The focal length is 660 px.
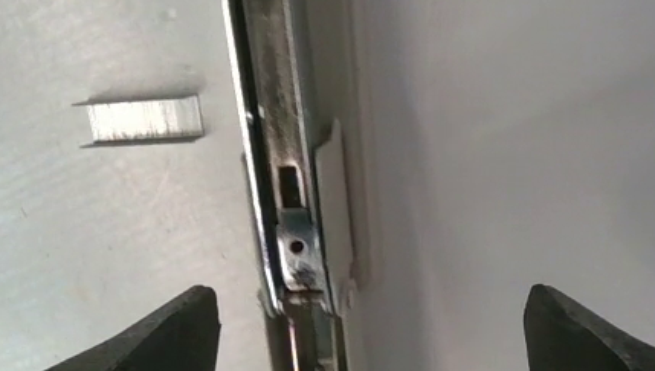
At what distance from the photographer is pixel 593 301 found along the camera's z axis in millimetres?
182

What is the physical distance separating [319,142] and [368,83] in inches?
1.00

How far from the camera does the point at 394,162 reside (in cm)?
18.3

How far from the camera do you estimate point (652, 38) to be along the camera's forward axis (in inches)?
6.30

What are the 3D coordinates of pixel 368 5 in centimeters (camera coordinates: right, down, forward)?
(1.1, -4.7, 17.4)

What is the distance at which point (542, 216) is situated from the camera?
178 millimetres

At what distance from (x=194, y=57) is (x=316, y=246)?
0.212 feet

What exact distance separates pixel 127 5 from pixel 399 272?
0.350 ft

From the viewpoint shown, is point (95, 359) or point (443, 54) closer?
point (95, 359)

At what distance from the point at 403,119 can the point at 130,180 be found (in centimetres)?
8.5

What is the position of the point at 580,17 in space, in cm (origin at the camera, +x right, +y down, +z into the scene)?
(6.4, -4.2, 16.3)

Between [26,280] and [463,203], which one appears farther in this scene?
[26,280]

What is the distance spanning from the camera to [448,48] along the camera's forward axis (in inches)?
6.76

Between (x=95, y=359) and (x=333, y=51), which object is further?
(x=333, y=51)

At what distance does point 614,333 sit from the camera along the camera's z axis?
105 mm

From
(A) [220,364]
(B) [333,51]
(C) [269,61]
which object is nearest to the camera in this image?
(C) [269,61]

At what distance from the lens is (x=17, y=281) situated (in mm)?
222

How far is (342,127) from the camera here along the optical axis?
0.18m

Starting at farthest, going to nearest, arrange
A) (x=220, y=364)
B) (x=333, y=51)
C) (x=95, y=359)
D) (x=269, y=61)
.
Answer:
1. (x=220, y=364)
2. (x=333, y=51)
3. (x=269, y=61)
4. (x=95, y=359)

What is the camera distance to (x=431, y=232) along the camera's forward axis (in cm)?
18.7

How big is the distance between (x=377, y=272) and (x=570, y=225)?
5.7 cm

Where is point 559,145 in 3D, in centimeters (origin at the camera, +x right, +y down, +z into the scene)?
(6.2, -1.1, 17.2)

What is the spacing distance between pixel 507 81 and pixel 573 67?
0.02 metres
